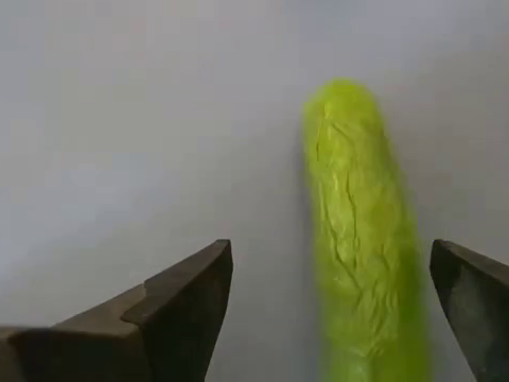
how far forward along the tool axis is the long green pod at pixel 363,233 relative to the finger tips
Report lengths in cm.
Answer:
Around 1 cm to go.
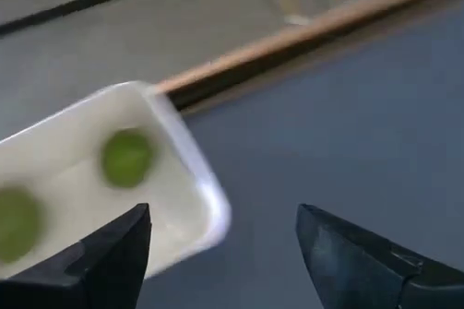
how far forward along the tool axis is the white tub at pixel 77,181 relative to the finger tips
Report lengths in cm.
Answer:
Around 16 cm to go.
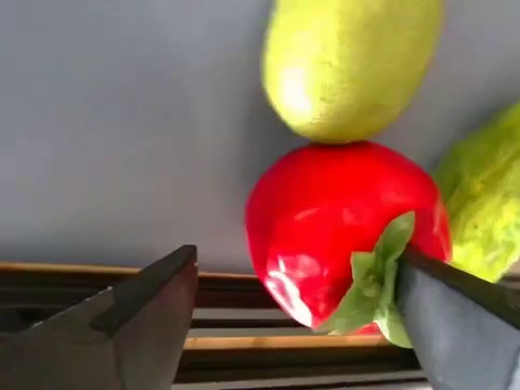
how far forward along the tool axis is the green pod at pixel 519,178 relative to the finger tips
Report lengths in cm.
Answer:
Around 3 cm to go.
